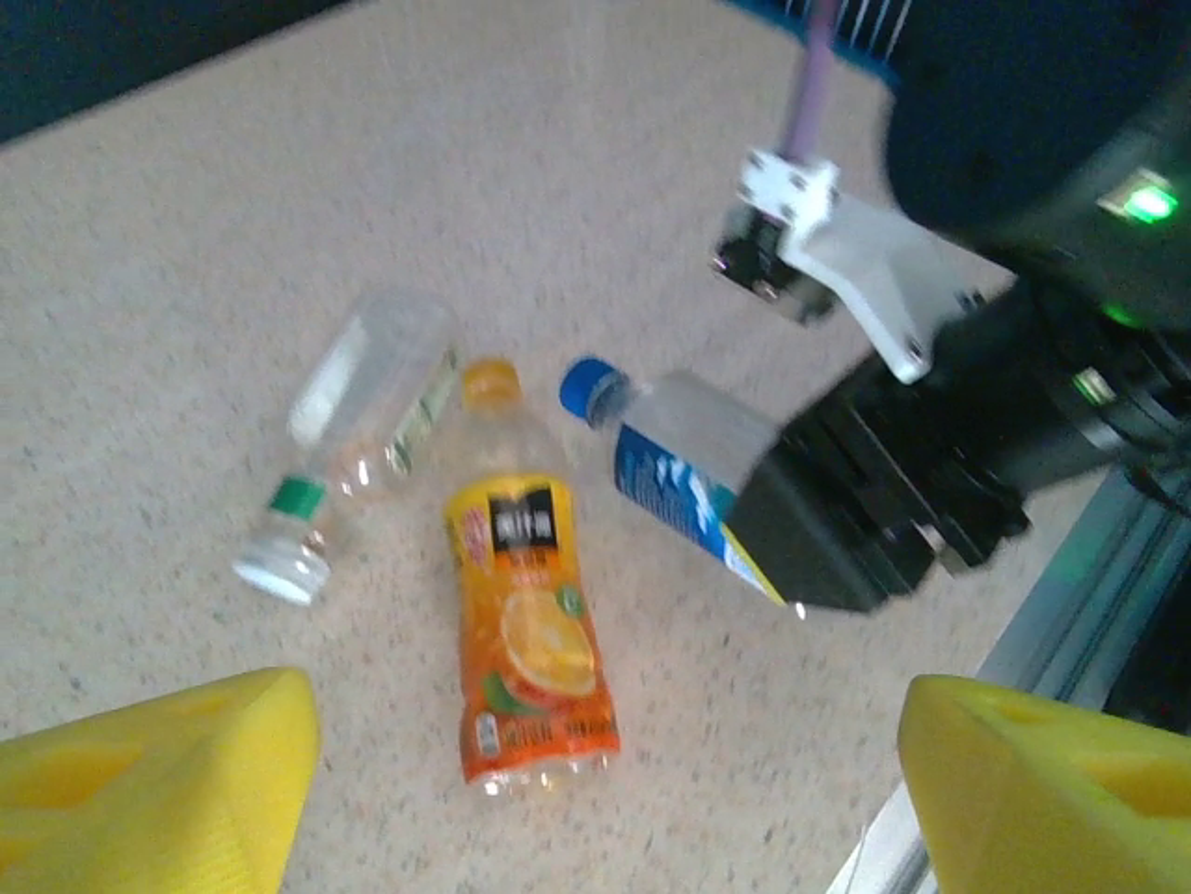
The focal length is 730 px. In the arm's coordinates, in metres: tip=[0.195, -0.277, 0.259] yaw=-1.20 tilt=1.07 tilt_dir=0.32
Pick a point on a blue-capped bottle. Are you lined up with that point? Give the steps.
Blue-capped bottle: pixel (667, 470)
Going straight down, the gripper lands at: (562, 861)
Error right in the picture ≈ 0.037 m
Error up in the picture ≈ 0.133 m
Picture right, in the arm's axes = (cos(yaw), sin(yaw)) = (cos(-1.20), sin(-1.20)) = (0.362, -0.932)
Picture up, in the arm's axes = (-sin(yaw), cos(yaw)) = (0.932, 0.362)
Move = error right × picture right + error up × picture up = 0.037 × (0.362, -0.932) + 0.133 × (0.932, 0.362) = (0.137, 0.014) m
Target = tip + move = (0.195, -0.277) + (0.137, 0.014) = (0.332, -0.263) m
Distance to move = √(0.137² + 0.014²) = 0.138 m
Lined up (within 0.02 m)? 0.138 ≥ 0.02, so no
